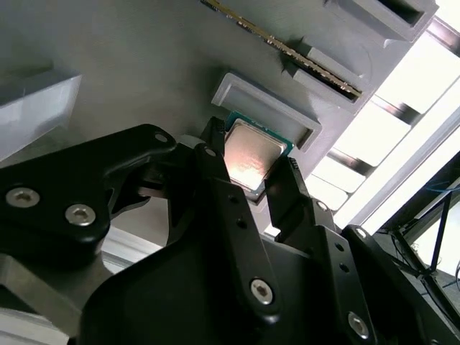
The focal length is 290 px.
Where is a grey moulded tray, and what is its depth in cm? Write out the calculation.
Location: (238, 95)
Endpoints: (218, 85), (316, 137)
Span in pixels = √((316 - 218)² + (137 - 85)²) = 111 px
True span ≈ 5.8 cm
Distance = focal length · true span / span in pixels = 290 · 5.8 / 111 = 15.2 cm
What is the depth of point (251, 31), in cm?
13.3
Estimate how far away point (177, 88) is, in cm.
15.2
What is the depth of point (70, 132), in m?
0.167
